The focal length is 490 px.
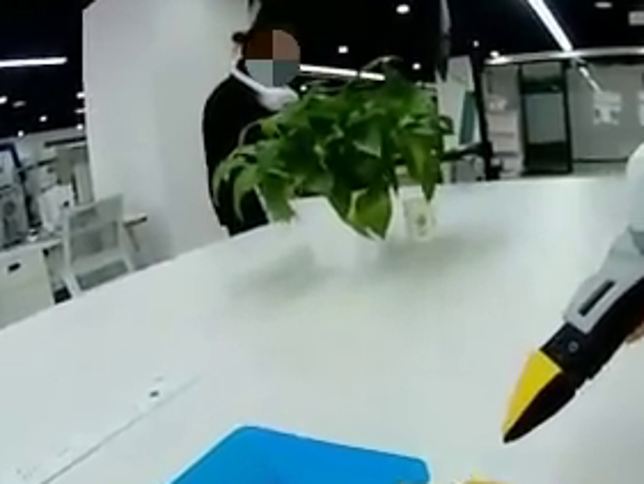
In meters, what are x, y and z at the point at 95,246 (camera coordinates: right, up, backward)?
(-1.362, -0.010, -2.647)

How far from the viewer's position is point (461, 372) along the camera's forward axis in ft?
1.439

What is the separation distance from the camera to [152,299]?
907 mm

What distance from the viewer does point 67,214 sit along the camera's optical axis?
8.212 ft

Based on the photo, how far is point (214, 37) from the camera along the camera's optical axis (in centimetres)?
341.6

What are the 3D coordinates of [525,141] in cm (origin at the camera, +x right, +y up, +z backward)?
(227.9, 118.7, -508.9)

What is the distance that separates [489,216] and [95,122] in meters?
3.242

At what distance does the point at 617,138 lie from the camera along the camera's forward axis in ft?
15.348

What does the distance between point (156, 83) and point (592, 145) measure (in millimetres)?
4554

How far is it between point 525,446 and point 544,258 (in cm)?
52.5

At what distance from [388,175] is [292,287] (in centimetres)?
26.2

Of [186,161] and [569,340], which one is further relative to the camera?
[186,161]

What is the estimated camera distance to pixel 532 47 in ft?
16.133

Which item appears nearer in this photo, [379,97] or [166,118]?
[379,97]

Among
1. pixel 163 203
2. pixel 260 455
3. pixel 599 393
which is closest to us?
pixel 260 455

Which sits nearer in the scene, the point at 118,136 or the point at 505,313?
the point at 505,313

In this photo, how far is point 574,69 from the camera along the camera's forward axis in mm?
4778

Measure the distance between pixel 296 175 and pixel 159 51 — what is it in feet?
9.342

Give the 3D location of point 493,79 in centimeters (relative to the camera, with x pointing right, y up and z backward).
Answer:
(190.7, 192.5, -514.0)

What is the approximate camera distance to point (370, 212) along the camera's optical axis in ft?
2.310

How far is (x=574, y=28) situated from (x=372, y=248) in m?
5.309

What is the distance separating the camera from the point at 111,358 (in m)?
0.623

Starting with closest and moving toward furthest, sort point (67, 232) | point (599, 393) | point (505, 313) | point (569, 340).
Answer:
point (569, 340)
point (599, 393)
point (505, 313)
point (67, 232)
